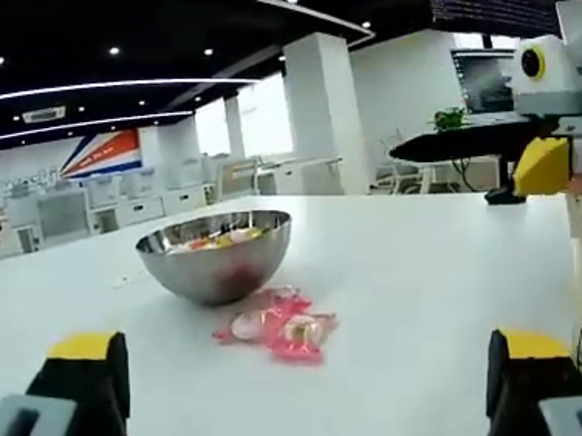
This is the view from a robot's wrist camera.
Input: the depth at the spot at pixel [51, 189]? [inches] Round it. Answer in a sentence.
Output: From where the picture was taken, the spot at pixel [51, 189] is about 71in away.
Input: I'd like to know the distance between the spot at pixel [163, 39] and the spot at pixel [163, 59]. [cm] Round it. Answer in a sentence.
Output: The actual distance between the spot at pixel [163, 39] and the spot at pixel [163, 59] is close to 67cm.
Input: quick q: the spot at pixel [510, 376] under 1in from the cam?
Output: no
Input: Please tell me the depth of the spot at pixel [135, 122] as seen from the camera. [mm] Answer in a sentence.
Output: Relative to the camera, the spot at pixel [135, 122] sits at a depth of 5984mm.
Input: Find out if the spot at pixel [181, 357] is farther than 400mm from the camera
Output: no
